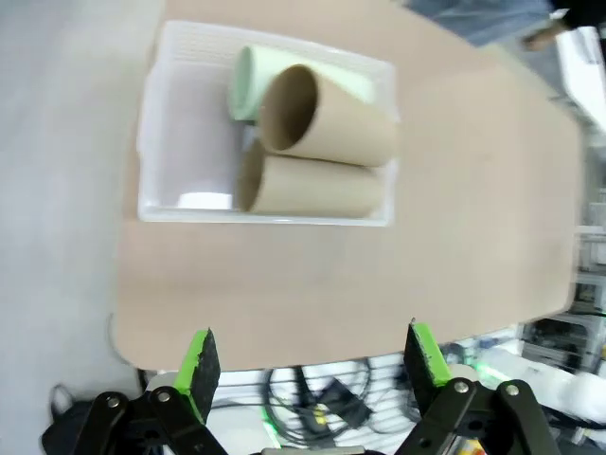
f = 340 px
farther target (the point at <466, 219>, the point at <249, 145>)	point at <466, 219>
depth order the point at <118, 136> vs the point at <549, 187> - farther	point at <118, 136>
the point at <70, 303> observed depth (mm)	1040
